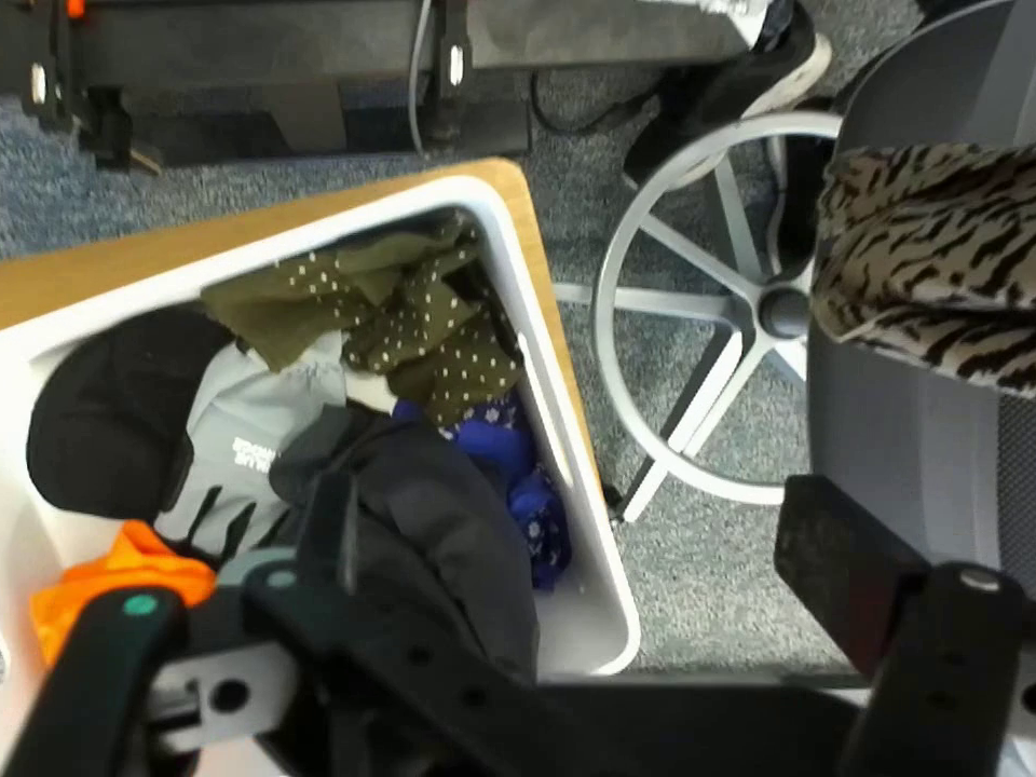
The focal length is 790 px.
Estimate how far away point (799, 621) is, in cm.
142.6
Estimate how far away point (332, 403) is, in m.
0.52
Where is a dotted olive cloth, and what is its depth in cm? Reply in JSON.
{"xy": [391, 287], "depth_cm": 48.7}
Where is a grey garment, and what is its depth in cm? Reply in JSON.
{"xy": [444, 568], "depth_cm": 46.3}
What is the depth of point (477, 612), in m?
0.45
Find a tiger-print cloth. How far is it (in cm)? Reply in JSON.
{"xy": [962, 257], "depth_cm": 26.6}
